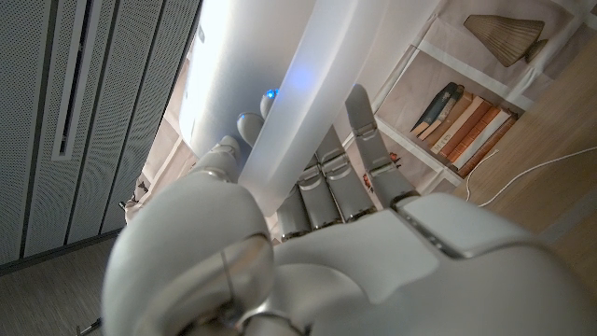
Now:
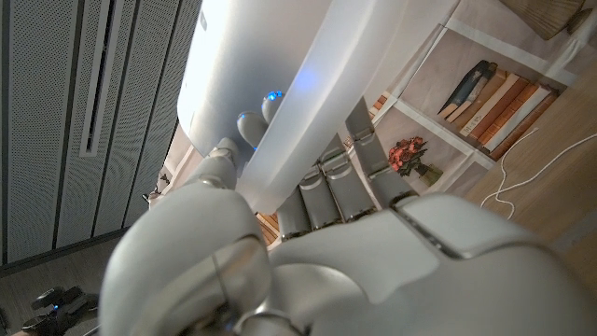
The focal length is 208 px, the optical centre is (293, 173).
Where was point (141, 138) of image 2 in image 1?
[120, 142]
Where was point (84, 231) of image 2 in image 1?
[56, 239]
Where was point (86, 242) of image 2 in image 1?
[58, 250]
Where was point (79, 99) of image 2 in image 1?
[52, 100]
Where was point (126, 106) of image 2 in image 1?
[104, 108]
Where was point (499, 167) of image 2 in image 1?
[465, 184]
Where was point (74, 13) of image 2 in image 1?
[46, 11]
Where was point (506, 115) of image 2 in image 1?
[472, 135]
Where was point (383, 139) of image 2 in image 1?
hidden
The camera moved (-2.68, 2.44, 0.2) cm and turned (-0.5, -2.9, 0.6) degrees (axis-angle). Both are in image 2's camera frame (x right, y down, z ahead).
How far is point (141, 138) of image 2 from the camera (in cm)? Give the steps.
Same point in image 1: (120, 142)
Lens distortion: small
Corrected for the turn = (120, 142) rotated by (0.5, 2.9, -0.6) degrees = (137, 143)
Disparity in y = 143 − 138 = 5 px, too small to triangulate
Estimated depth ≈ 137.6 cm
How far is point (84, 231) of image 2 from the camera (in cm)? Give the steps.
Same point in image 1: (56, 239)
Lens distortion: small
Corrected for the turn = (56, 239) rotated by (0.5, 2.9, -0.6) degrees = (80, 236)
Disparity in y = 236 − 231 = 5 px, too small to triangulate
Estimated depth ≈ 141.2 cm
